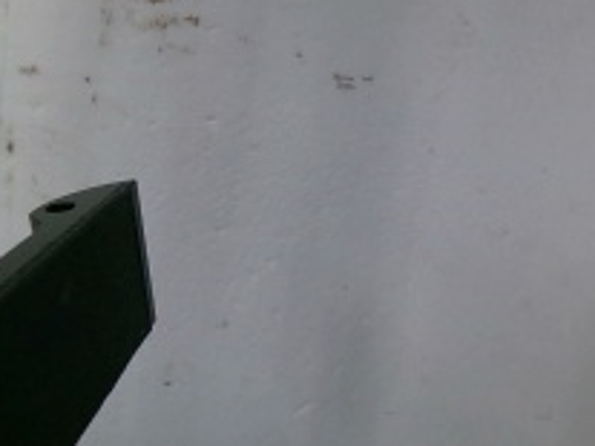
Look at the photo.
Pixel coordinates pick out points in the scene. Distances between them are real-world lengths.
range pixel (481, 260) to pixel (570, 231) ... 3.9 centimeters.
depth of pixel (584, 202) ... 24.5 centimeters.
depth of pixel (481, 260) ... 25.3 centimeters.
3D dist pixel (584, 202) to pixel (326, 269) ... 11.1 centimeters.
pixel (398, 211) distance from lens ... 25.4 centimeters.
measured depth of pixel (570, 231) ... 24.8 centimeters.
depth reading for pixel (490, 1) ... 24.0 centimeters.
